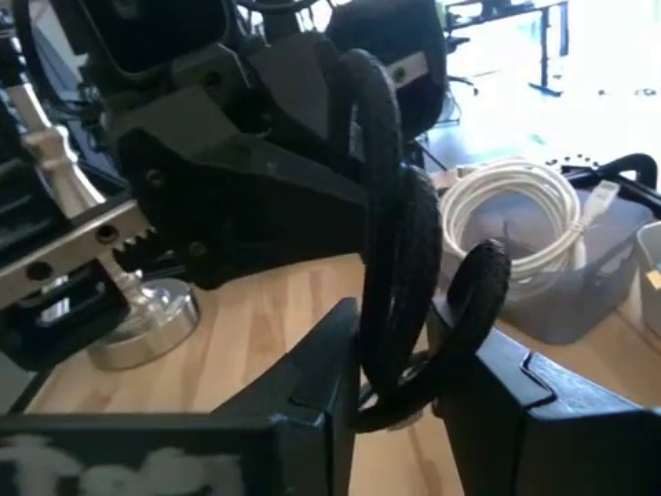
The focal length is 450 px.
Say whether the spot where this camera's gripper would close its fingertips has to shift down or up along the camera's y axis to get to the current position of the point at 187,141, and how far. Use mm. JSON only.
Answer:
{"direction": "up", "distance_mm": 46}

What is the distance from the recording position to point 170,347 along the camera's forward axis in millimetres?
506

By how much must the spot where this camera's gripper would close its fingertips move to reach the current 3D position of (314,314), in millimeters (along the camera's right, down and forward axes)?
(-34, 56, 389)

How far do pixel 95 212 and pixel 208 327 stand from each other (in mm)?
406

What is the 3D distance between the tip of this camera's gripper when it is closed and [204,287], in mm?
69

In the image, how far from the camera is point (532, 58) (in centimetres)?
400.4

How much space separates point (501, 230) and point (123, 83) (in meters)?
0.445

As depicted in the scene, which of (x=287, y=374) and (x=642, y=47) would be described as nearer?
(x=287, y=374)

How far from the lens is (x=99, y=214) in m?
0.139

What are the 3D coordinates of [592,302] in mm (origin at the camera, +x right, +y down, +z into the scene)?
(221, 46, 362)

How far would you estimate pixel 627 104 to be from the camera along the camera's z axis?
326.5 cm

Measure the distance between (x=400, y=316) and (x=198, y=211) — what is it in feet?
0.255

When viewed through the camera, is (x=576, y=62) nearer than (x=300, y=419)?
No

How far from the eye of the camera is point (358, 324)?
90 mm

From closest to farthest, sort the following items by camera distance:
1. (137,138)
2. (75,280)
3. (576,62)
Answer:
(137,138), (75,280), (576,62)

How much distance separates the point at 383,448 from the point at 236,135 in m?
0.282

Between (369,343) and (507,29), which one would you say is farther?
(507,29)

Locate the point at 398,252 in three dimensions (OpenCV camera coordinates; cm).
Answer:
(1.2, 0.1, 8.0)

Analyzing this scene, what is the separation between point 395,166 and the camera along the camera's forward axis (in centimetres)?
7.7

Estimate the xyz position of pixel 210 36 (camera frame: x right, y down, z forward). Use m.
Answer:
(-0.039, -0.070, 0.149)

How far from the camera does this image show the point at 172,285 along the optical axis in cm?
56.2

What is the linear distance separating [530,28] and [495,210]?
4.234 m

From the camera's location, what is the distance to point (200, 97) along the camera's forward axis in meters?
0.130

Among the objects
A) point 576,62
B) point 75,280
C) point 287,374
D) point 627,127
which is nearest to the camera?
point 287,374

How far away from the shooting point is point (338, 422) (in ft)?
0.216

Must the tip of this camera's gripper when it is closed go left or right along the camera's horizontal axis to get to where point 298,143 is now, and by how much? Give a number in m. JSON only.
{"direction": "left", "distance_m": 0.027}

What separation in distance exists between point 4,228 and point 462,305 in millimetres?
131
